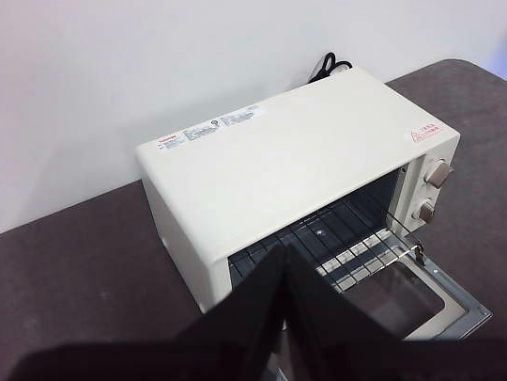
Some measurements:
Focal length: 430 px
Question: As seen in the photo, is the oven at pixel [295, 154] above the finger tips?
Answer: Yes.

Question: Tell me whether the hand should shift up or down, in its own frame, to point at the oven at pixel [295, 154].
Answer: Go down.

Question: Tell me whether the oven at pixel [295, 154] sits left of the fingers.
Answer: No.

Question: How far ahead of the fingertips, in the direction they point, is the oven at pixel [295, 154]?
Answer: Around 38.5 cm forward.

